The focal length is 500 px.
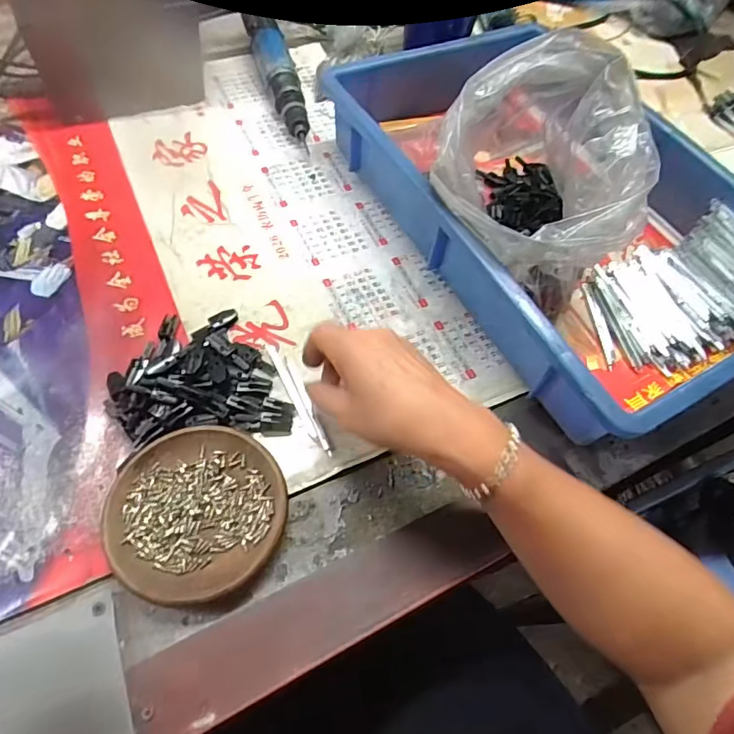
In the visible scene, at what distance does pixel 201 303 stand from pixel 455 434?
260 millimetres

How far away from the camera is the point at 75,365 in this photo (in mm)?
393

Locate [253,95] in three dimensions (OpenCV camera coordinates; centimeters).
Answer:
(-13.0, -31.0, 57.4)

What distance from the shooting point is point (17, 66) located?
21.78 inches

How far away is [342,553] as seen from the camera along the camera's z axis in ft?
1.13

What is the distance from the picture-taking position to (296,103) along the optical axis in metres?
0.54

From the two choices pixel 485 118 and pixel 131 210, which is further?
pixel 131 210

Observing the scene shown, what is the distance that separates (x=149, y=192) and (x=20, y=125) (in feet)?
0.54

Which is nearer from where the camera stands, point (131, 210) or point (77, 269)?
point (77, 269)

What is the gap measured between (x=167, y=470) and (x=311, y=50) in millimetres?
543

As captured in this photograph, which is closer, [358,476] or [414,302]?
[358,476]

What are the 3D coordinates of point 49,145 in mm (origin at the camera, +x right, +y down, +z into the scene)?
(-319, -222, 505)

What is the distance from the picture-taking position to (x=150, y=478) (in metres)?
0.35

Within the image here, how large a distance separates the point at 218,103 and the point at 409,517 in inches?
19.31

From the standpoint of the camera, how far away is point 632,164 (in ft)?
1.24

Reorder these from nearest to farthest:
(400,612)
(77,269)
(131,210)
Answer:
(400,612), (77,269), (131,210)

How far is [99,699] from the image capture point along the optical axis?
0.931ft

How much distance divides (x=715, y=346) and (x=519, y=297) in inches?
8.15

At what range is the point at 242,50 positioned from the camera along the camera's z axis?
1.950ft

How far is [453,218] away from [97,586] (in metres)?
0.36

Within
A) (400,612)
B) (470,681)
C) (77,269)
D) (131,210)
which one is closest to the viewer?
(400,612)

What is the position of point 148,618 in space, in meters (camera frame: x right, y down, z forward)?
(-0.136, 0.156, 0.312)

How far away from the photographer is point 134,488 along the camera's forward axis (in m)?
0.34
